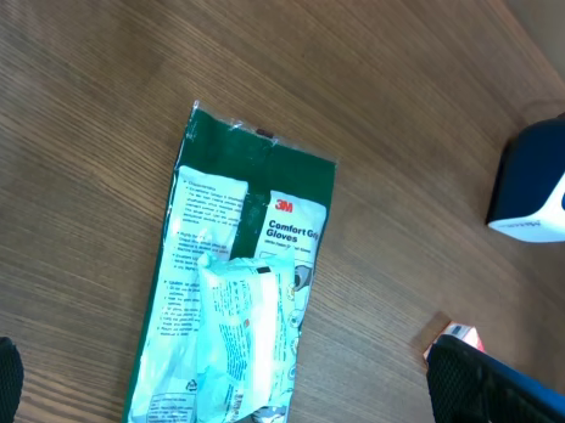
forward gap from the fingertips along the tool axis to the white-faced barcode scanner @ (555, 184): 10.4 inches
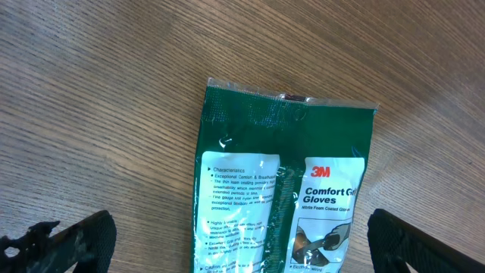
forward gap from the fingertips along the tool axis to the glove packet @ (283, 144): 3.0 inches
